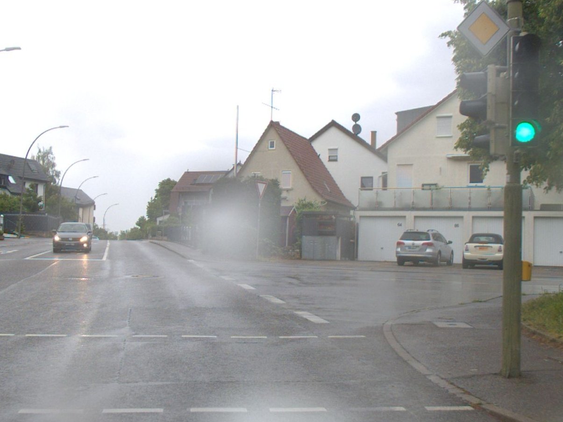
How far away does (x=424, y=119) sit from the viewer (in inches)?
1744

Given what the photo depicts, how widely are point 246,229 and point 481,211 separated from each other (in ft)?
41.2

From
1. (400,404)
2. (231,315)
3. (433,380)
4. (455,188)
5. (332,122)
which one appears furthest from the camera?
(332,122)

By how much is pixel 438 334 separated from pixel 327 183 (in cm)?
5552

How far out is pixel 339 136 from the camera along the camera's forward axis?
73204 millimetres

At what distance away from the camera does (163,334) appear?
10347 mm

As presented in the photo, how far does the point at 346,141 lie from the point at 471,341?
63.4 meters

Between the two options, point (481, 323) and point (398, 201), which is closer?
point (481, 323)

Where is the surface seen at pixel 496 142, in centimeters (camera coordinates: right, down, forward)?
(412, -126, 1486)

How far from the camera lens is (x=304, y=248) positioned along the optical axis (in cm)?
3664

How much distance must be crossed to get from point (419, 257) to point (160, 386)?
86.0ft

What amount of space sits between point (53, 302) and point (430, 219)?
27305 millimetres

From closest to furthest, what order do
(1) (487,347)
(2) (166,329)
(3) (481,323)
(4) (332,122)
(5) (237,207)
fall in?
1. (1) (487,347)
2. (2) (166,329)
3. (3) (481,323)
4. (5) (237,207)
5. (4) (332,122)

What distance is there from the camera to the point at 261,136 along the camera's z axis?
63164 millimetres

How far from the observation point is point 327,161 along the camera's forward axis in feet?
241

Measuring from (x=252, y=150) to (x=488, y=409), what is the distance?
5662 centimetres

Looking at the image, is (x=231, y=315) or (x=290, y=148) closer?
(x=231, y=315)

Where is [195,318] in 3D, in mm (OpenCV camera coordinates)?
(-1403, 1680, 12312)

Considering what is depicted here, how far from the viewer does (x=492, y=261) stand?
3152 centimetres

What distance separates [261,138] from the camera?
62611mm

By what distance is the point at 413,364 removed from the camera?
8.61 m

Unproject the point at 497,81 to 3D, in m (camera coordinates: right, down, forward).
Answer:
(3.67, -2.10, 13.23)

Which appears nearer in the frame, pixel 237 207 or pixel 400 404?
pixel 400 404
